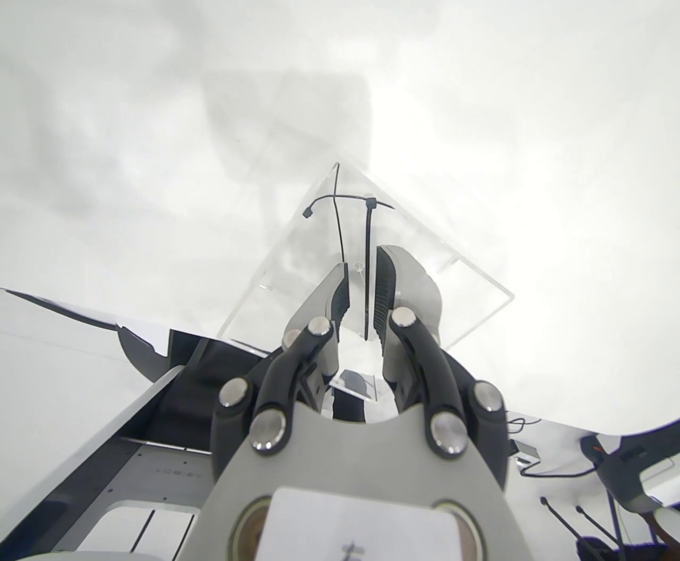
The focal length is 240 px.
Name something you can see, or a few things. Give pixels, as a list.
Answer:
- black zip tie [367, 238]
- clear plastic plate [452, 287]

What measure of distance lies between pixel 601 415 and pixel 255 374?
33.3 cm

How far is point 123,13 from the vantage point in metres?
0.086

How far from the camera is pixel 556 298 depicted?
161 mm

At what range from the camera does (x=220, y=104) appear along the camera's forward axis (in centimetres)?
10.0

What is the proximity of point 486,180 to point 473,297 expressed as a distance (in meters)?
0.076

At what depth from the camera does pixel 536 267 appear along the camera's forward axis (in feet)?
0.485

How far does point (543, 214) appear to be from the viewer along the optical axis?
131 millimetres

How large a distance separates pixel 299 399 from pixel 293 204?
0.089 m

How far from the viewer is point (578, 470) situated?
5.642 ft

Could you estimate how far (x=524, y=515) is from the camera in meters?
2.124

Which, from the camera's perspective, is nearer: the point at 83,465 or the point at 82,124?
the point at 82,124

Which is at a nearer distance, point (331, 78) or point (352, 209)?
point (331, 78)

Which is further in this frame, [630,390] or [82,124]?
[630,390]

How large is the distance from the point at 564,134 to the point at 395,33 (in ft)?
0.294

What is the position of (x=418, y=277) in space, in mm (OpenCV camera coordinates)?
(24, 6, 98)

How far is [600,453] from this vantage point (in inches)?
56.20

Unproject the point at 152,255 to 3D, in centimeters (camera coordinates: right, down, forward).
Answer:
(-11.6, -0.4, 13.2)
